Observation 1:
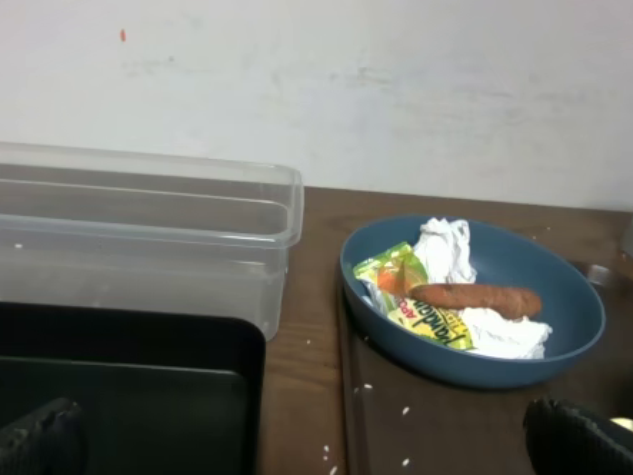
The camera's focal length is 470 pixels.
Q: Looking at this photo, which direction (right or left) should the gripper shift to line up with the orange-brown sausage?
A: Right
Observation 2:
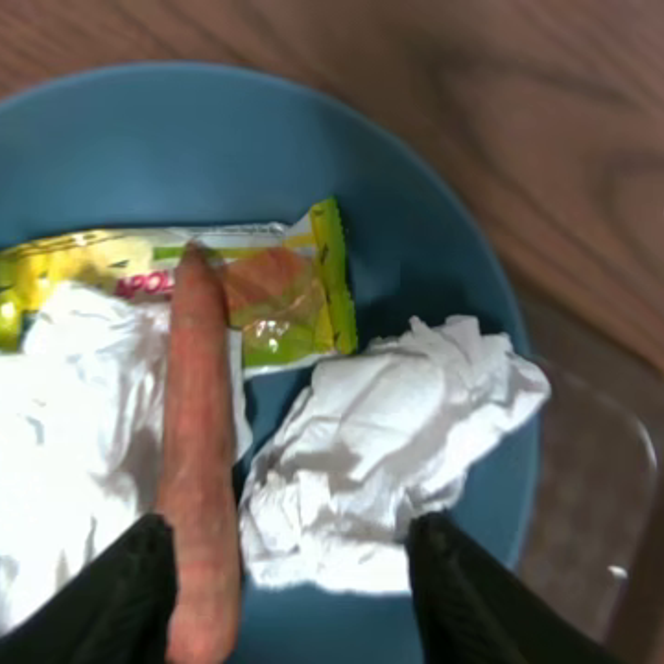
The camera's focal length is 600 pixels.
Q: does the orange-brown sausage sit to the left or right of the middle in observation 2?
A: Left
